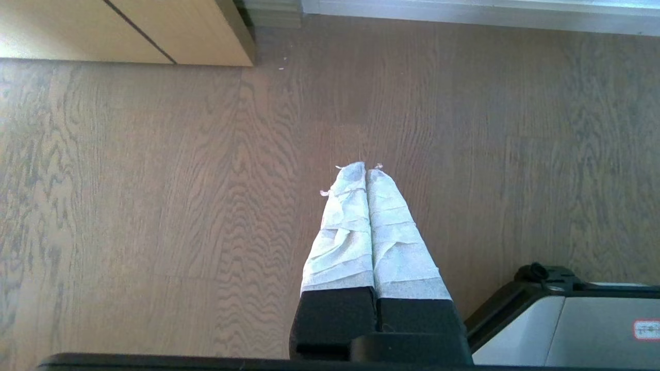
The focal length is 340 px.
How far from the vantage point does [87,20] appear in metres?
0.518

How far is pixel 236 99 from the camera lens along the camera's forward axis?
0.666m

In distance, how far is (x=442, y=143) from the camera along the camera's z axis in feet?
2.148

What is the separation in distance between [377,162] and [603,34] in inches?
20.27

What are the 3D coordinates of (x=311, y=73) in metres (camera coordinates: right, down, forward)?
(-0.039, -0.231, 0.669)

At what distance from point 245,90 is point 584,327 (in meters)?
0.647

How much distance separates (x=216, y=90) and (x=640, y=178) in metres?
0.840

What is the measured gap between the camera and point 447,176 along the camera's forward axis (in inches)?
25.59

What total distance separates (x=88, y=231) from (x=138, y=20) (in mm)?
412

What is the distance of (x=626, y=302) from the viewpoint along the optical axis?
37.5cm

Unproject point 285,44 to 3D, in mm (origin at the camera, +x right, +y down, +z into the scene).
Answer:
(-92, -291, 674)

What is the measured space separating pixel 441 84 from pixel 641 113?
389 millimetres

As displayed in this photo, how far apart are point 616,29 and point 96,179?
106.0cm

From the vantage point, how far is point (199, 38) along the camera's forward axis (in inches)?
22.05

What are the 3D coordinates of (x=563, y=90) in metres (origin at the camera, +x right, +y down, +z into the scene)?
(0.456, -0.194, 0.656)

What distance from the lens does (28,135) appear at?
67.3cm

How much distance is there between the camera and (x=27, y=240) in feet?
2.163

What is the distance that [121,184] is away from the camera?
659 mm
